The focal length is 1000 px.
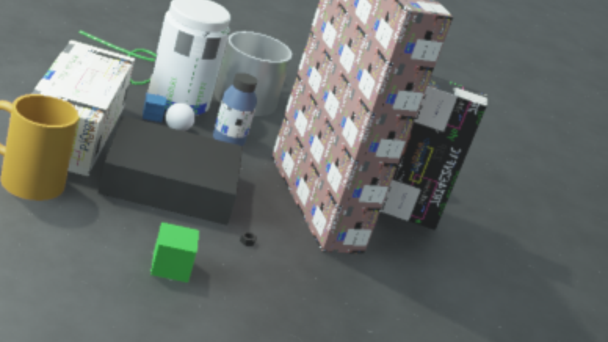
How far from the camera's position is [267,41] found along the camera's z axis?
4.706 feet

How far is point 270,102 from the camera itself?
1.402 m

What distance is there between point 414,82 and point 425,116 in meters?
0.147

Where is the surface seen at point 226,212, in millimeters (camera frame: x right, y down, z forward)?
(-88, 47, 1136)

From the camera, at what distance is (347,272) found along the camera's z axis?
3.718ft

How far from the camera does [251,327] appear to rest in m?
1.002

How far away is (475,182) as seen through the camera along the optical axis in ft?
4.640

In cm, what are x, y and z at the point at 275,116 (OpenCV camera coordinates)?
(-4.1, -7.6, 141.4)

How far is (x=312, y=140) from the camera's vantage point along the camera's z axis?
3.924ft

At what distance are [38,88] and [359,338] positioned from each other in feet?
1.507

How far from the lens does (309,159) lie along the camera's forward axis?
3.940ft

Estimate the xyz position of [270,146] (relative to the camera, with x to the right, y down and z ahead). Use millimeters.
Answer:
(-45, -33, 1335)

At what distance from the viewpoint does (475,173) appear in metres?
1.440

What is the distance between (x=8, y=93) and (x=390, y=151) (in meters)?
0.501

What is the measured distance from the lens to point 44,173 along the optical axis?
1.066 metres
